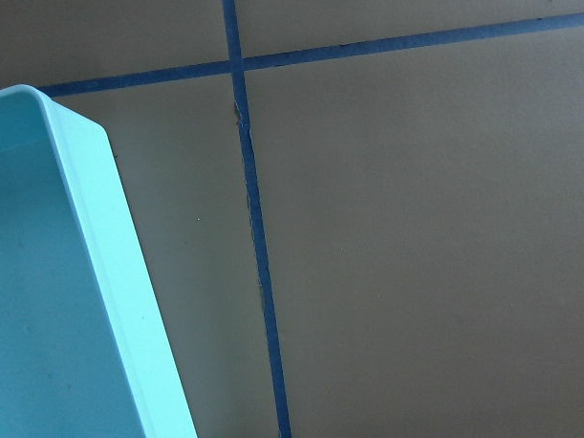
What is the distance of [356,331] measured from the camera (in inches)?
15.02

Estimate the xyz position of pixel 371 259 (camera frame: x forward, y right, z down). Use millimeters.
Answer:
(375, 67, 35)

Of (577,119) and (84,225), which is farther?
(577,119)

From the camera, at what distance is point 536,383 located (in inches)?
15.05

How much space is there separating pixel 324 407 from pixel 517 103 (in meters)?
0.305

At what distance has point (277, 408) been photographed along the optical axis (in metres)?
0.389

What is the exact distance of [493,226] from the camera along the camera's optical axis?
0.370 meters

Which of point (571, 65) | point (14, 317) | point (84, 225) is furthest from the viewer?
point (14, 317)

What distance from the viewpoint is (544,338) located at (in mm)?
378

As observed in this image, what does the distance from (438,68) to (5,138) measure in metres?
0.348

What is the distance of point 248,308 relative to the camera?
0.381 metres

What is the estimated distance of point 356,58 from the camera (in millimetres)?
360

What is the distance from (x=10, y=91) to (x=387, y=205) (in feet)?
0.911

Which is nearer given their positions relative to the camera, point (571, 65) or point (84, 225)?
point (84, 225)

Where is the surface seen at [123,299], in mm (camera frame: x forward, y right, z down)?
(307, -116, 56)

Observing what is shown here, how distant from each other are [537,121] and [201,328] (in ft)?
1.088

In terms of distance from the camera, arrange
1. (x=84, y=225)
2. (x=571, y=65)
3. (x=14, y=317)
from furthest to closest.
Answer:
1. (x=14, y=317)
2. (x=571, y=65)
3. (x=84, y=225)

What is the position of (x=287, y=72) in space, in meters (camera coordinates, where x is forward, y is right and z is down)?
(0.362, -0.004, -0.121)

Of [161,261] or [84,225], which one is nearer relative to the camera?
[84,225]

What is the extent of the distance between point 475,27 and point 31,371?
0.476 m

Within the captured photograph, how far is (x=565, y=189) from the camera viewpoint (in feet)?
1.202

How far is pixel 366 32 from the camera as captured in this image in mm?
358

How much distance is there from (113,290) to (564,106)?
37.5 centimetres
